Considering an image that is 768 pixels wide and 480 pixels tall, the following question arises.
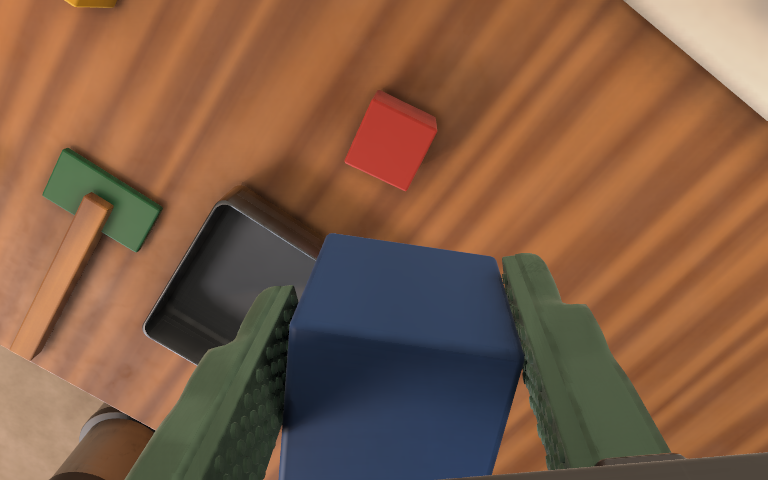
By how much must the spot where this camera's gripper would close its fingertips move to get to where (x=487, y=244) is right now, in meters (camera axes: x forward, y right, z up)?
(0.304, 0.082, 0.013)

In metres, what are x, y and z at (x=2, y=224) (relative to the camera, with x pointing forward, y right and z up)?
(0.479, -0.337, 0.014)

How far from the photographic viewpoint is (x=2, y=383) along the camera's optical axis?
5.543 ft

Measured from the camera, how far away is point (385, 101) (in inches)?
14.87

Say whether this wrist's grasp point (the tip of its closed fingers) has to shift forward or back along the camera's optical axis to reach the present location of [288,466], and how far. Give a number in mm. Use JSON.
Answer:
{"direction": "back", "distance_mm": 24}

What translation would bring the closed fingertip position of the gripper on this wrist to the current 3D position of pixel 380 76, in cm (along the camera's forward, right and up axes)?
(25.7, -0.7, 14.1)

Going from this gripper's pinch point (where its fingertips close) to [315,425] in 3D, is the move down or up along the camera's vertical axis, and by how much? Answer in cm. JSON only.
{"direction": "down", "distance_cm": 2.5}

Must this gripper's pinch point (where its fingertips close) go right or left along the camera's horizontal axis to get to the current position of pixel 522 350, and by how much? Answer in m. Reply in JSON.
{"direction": "right", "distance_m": 0.024}

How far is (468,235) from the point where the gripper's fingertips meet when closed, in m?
0.31

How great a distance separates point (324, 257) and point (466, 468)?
2.41 inches

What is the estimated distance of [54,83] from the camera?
42.8 centimetres

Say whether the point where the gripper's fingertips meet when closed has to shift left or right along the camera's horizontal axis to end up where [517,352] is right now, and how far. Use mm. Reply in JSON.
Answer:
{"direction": "right", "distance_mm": 23}

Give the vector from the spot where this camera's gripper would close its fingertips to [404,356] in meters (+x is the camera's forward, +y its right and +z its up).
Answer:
(-0.038, -0.001, -0.007)

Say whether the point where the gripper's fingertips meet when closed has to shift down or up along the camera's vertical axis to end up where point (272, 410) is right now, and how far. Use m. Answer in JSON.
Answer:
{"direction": "down", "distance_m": 0.021}

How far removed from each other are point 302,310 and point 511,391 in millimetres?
48

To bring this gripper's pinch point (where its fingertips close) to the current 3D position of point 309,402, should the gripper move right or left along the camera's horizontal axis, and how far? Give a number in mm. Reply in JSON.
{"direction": "left", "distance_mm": 21}

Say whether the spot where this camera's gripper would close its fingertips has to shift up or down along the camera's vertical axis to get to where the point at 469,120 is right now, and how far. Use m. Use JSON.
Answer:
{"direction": "up", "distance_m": 0.109}

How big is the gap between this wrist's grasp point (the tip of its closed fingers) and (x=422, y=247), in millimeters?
17

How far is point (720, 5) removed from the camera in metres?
0.27

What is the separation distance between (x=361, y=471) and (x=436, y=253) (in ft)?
0.20
